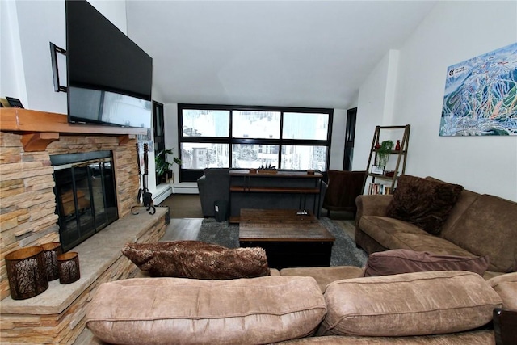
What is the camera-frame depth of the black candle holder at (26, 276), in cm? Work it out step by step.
Opposite edges: (22, 248), (30, 298)
Physical size across the line of sight: about 29.3 cm
Size in the image = sqrt((30 - 22)^2 + (298 - 248)^2) = 51 px
Focal length: about 240 px
Distance = focal length * physical size / size in the image = 240 * 29.3 / 51 = 137.9 cm
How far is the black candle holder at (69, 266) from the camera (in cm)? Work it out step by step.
Opposite edges: (68, 251), (68, 284)
Physical size across the line of sight: about 20.4 cm
Size in the image = 284 - 251 = 33 px
Distance = focal length * physical size / size in the image = 240 * 20.4 / 33 = 148.4 cm
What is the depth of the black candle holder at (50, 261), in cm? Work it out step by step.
Opposite edges: (49, 242), (56, 279)
Physical size across the line of sight: about 24.1 cm
Size in the image = sqrt((56 - 49)^2 + (279 - 242)^2) = 38 px
Distance = focal length * physical size / size in the image = 240 * 24.1 / 38 = 152.2 cm
